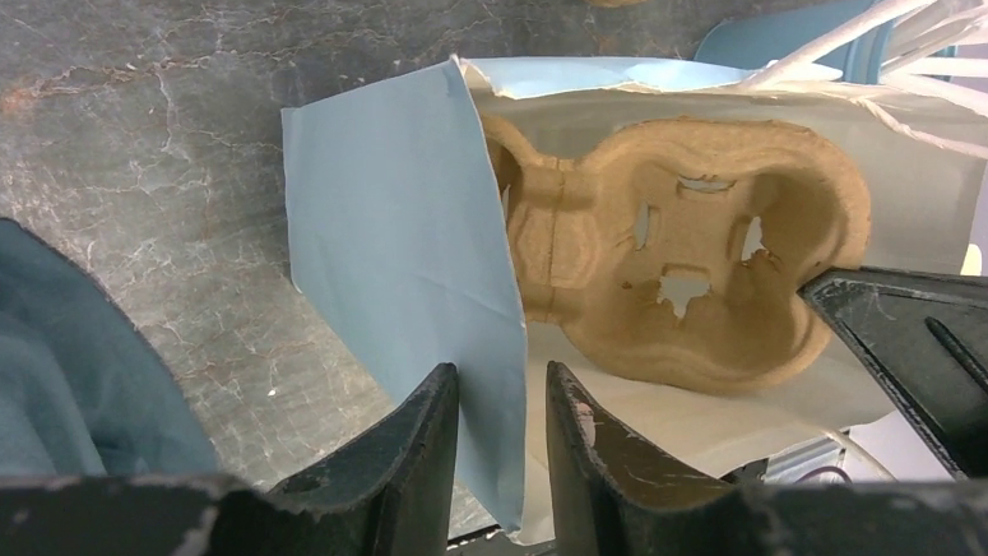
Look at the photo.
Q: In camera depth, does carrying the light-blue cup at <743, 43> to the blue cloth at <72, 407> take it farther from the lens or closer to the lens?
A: Closer.
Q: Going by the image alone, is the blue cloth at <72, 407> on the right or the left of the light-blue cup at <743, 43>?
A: Left.
